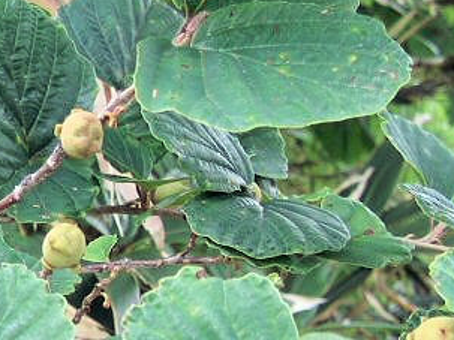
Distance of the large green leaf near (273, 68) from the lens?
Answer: Roughly 34.1 cm
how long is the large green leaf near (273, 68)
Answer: Roughly 7.2 cm
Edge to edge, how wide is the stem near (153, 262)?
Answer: Roughly 0.2 cm
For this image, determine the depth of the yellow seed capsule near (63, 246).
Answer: Roughly 33.1 cm
